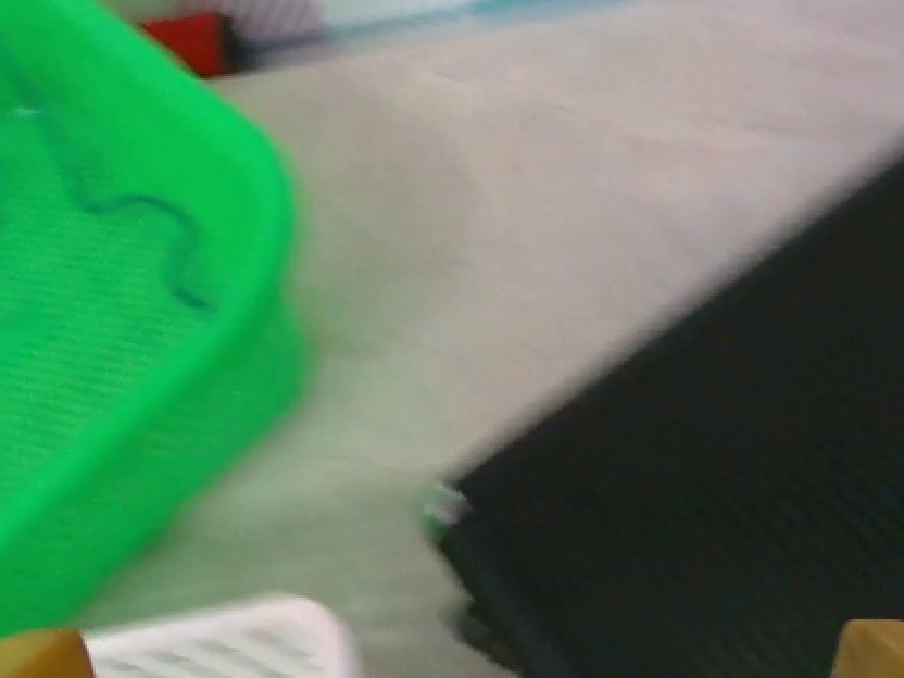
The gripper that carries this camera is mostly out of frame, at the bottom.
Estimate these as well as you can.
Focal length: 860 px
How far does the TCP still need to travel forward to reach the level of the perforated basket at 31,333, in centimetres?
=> 30.9
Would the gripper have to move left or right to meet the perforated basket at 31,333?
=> left
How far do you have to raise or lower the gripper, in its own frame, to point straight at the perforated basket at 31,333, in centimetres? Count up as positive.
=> -10.3
